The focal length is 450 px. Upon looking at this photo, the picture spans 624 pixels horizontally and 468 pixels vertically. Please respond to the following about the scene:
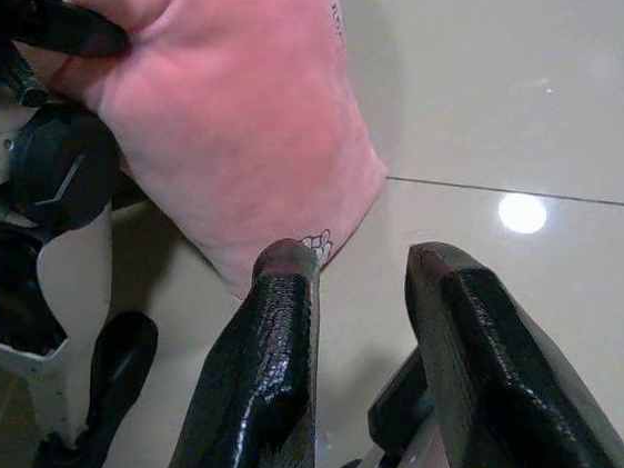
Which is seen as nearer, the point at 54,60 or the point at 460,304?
the point at 460,304

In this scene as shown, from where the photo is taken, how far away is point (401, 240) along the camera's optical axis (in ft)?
1.837

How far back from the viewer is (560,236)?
1.831 ft

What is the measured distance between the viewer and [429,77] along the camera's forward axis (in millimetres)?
649

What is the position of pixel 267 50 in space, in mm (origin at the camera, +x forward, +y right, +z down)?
(338, -34, -137)

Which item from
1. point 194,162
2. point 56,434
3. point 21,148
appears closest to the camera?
point 21,148

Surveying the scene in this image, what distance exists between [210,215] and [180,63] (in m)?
0.140

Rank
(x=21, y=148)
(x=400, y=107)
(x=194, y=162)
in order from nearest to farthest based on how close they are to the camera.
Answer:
(x=21, y=148) < (x=194, y=162) < (x=400, y=107)

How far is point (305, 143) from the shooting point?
1.329ft

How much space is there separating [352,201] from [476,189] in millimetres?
181

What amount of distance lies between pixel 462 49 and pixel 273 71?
442 mm

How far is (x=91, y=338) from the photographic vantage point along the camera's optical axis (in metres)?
0.448

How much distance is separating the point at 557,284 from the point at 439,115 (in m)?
0.271

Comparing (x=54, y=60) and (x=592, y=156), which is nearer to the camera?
(x=54, y=60)

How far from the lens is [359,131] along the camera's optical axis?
1.573ft

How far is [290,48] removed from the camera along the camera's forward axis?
0.350 meters

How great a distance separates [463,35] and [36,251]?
0.645 metres

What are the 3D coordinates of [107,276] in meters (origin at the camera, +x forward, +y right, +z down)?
(0.434, -0.193, 0.040)

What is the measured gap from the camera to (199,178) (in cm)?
37.5

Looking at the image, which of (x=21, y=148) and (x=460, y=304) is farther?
(x=21, y=148)

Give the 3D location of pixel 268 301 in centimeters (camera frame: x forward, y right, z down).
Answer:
(6.8, -0.7, 1.0)

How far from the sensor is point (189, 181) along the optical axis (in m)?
0.377

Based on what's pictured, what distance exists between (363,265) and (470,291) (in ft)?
1.582
